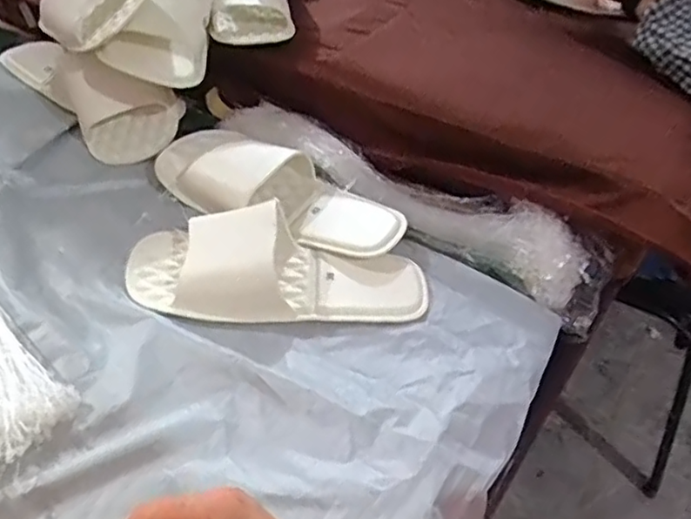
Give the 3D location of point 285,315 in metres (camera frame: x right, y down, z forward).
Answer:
(-0.052, 0.049, 0.558)

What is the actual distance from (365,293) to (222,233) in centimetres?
14.2

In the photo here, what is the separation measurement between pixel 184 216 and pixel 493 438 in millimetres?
358

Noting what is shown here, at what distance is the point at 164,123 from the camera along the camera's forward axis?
29.00 inches

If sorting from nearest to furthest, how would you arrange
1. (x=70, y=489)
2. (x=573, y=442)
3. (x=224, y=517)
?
(x=224, y=517)
(x=70, y=489)
(x=573, y=442)

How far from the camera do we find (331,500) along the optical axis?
1.447ft

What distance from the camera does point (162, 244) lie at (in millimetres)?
614

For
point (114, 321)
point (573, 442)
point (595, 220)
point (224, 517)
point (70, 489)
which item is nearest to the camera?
point (224, 517)

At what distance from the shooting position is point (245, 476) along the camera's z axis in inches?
17.97

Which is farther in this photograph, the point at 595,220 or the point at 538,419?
the point at 538,419

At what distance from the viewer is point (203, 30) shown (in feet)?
2.308

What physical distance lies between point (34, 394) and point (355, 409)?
0.777 feet

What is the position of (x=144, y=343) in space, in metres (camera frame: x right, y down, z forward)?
(-0.165, 0.069, 0.523)

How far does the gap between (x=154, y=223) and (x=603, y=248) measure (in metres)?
0.444

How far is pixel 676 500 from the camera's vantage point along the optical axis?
1.237 metres

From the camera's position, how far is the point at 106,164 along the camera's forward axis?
71.6cm

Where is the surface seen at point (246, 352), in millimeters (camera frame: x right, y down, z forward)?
(-81, 76, 524)

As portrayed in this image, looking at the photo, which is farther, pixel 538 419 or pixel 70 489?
pixel 538 419

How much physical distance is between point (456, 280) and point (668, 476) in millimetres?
923

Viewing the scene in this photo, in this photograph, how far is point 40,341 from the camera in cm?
52.3

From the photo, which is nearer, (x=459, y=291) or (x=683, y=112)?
(x=459, y=291)

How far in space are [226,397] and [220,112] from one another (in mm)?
438

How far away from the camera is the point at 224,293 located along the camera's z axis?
0.551 metres
